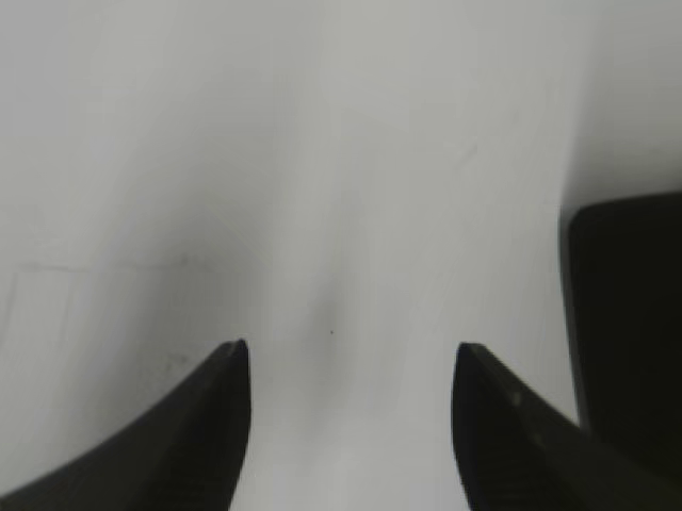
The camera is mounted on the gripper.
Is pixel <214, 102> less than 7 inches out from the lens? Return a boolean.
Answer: false
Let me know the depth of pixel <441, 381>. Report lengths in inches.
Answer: 9.8 inches
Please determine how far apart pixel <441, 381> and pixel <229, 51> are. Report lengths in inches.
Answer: 7.4 inches
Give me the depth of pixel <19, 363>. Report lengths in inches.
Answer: 9.2 inches
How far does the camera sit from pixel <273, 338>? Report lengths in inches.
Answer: 9.6 inches
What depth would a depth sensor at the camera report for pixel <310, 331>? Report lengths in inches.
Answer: 9.7 inches
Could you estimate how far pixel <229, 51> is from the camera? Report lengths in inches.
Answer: 10.1 inches
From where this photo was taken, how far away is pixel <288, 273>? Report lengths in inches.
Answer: 9.8 inches
